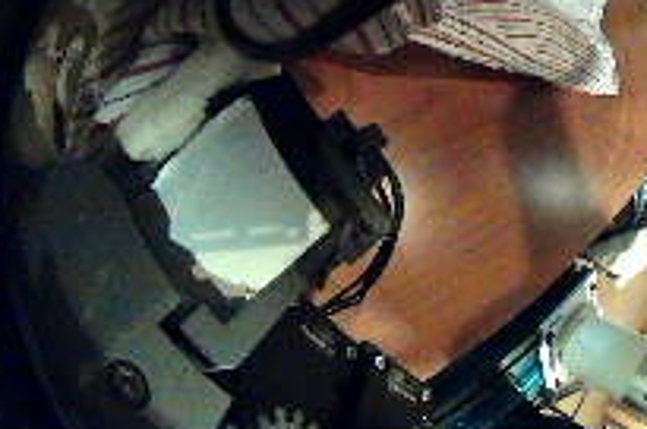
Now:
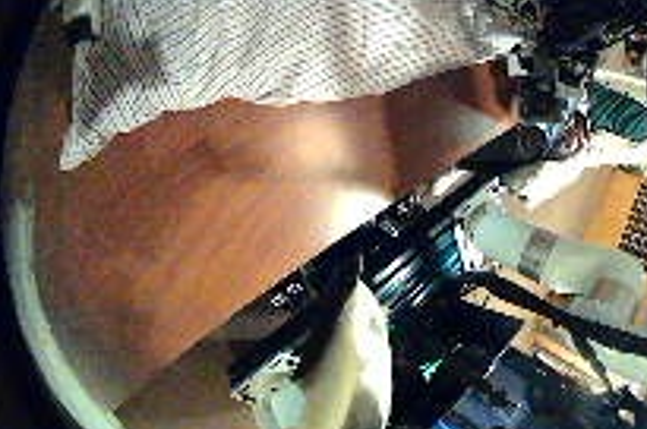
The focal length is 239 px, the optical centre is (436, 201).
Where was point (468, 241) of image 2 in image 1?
[555, 359]
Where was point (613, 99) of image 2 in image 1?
out of view
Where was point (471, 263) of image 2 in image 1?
[556, 379]
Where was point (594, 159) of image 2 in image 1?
out of view
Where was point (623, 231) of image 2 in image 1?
out of view
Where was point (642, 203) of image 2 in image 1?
out of view
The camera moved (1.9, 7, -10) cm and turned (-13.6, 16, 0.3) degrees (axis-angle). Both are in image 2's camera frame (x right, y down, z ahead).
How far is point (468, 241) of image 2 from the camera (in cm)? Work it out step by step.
Same point in image 1: (555, 359)
Lens distortion: too large to triangulate
Estimated depth ≈ 46.6 cm
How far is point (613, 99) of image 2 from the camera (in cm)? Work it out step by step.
Same point in image 1: out of view, so can't triangulate
Estimated depth ≈ 86.6 cm
